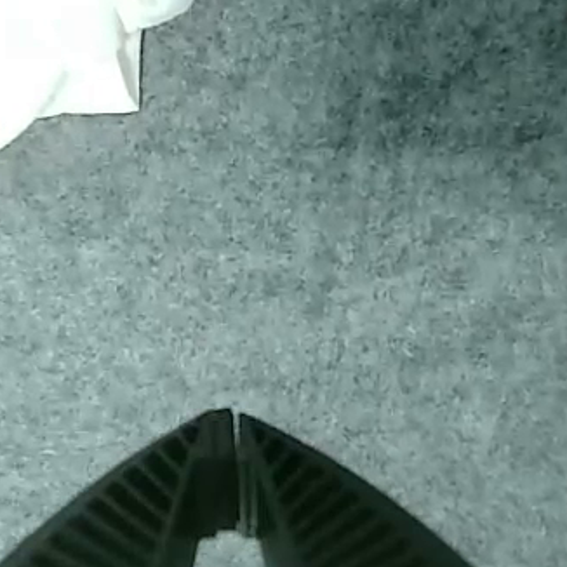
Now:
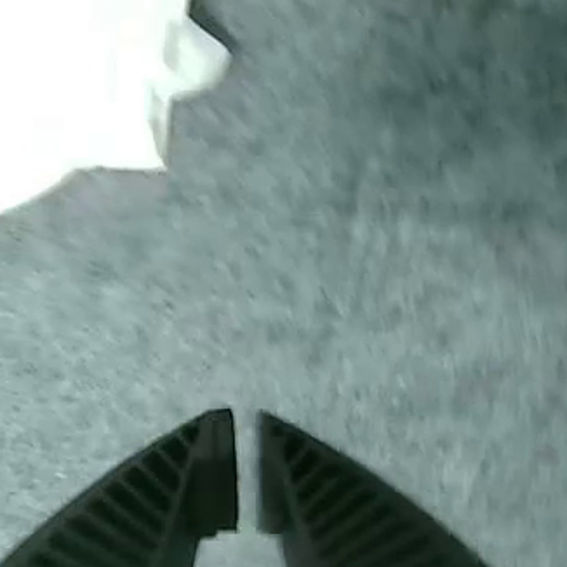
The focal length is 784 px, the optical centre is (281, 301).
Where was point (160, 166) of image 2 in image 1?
[133, 108]
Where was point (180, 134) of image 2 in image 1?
[152, 71]
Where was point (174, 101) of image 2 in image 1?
[143, 33]
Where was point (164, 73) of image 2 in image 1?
[129, 1]
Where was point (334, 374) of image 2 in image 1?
[339, 326]
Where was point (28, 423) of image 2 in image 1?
[11, 399]
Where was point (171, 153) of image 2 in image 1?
[143, 93]
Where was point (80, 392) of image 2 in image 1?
[64, 362]
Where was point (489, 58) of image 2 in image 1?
out of view
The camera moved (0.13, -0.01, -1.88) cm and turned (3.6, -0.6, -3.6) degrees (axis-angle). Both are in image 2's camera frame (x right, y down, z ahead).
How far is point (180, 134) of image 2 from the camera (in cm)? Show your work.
Same point in image 1: (152, 71)
Lens distortion: small
Without the rotation = (152, 71) rotated by (-3.6, 0.6, 3.6) degrees = (175, 117)
Disparity in y = 117 - 134 = -17 px
Pixels from centre = 117 - 301 = -184 px
Depth = (focal length · move down - pixels from centre · move ahead) / disparity = (784 · (-0.01) - (-184) · (-1.88)) / (-17) = (-7.84 - 345.92) / (-17) = -353.76 / (-17) = 20.8 cm
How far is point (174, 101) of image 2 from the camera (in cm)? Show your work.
Same point in image 1: (143, 33)
Lens distortion: small
Without the rotation = (143, 33) rotated by (-3.6, 0.6, 3.6) degrees = (169, 80)
Disparity in y = 80 - 101 = -21 px
Pixels from centre = 80 - 301 = -221 px
Depth = (focal length · move down - pixels from centre · move ahead) / disparity = (784 · (-0.01) - (-221) · (-1.88)) / (-21) = (-7.84 - 415.48) / (-21) = -423.32 / (-21) = 20.2 cm
